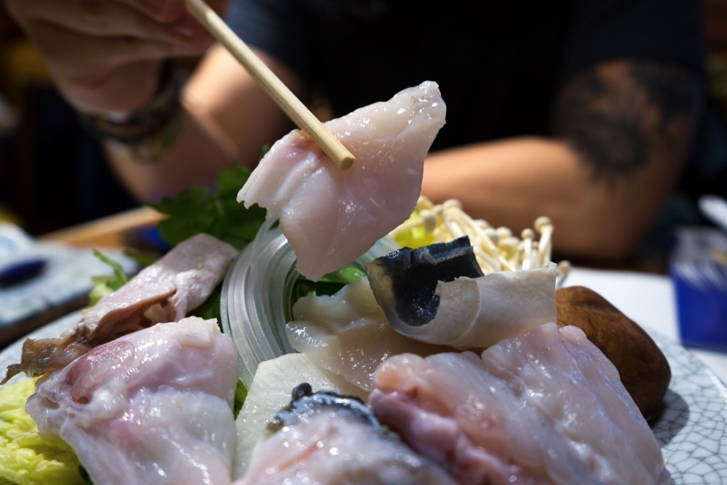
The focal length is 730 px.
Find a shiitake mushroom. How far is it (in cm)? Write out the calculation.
Position in the image: (619, 346)
Endpoints: (568, 288), (663, 408)
Span in the image = sqrt((663 - 568)**2 + (408 - 288)**2) = 153 px
Actual span ~ 5.3 cm
Distance = focal length * actual span / span in the image = 730 * 5.3 / 153 = 25.3 cm
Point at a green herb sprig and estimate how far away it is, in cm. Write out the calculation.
Position in the image: (211, 211)
Endpoints: (159, 222), (262, 208)
Span in the image = sqrt((262 - 159)**2 + (222 - 208)**2) = 104 px
Actual span ~ 4.6 cm
Distance = focal length * actual span / span in the image = 730 * 4.6 / 104 = 32.3 cm
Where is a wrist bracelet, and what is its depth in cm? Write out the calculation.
Position in the image: (144, 120)
Endpoints: (110, 147), (181, 88)
Span in the image = sqrt((181 - 110)**2 + (147 - 88)**2) = 92 px
Actual span ~ 6.6 cm
Distance = focal length * actual span / span in the image = 730 * 6.6 / 92 = 52.4 cm
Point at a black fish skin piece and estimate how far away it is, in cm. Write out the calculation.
Position in the image: (419, 277)
Endpoints: (375, 299), (473, 250)
Span in the image = sqrt((473 - 375)**2 + (299 - 250)**2) = 110 px
Actual span ~ 3.5 cm
Distance = focal length * actual span / span in the image = 730 * 3.5 / 110 = 23.2 cm
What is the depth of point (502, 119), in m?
0.662
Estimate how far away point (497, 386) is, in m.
0.210
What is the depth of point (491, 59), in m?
0.624
